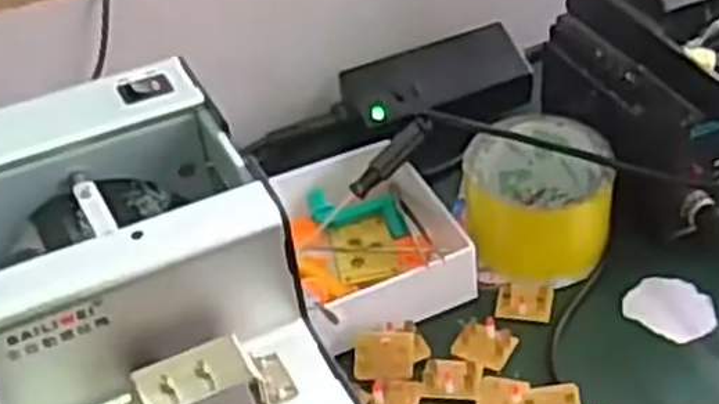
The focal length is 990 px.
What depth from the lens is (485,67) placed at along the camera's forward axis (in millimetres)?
651

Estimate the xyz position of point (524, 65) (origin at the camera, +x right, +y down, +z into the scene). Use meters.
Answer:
(0.108, -0.089, 0.649)

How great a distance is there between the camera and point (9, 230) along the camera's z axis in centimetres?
46.4

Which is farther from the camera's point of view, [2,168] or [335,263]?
[335,263]

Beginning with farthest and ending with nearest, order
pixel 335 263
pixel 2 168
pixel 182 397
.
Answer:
pixel 335 263, pixel 2 168, pixel 182 397

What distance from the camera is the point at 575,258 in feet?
1.81

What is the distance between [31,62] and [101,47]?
3.8cm

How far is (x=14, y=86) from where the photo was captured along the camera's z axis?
23.10 inches

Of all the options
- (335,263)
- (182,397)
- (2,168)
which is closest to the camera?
(182,397)

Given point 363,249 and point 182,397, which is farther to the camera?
point 363,249

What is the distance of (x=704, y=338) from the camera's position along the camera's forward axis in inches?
20.31

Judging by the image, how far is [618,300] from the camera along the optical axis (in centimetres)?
54.1

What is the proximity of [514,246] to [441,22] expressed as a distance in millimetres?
184

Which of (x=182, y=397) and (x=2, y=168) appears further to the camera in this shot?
(x=2, y=168)

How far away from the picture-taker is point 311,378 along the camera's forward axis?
16.39 inches

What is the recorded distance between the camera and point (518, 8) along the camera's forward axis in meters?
0.68

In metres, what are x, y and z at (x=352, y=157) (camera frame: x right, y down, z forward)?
(-0.002, -0.026, 0.601)

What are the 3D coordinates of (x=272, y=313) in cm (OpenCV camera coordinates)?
(-3.6, 4.8, 43.3)

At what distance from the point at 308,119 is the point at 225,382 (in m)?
0.30

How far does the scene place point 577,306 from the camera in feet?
1.76

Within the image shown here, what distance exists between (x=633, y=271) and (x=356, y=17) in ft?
0.79

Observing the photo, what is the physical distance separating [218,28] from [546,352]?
0.895ft

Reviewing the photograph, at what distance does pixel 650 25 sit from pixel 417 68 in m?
0.17
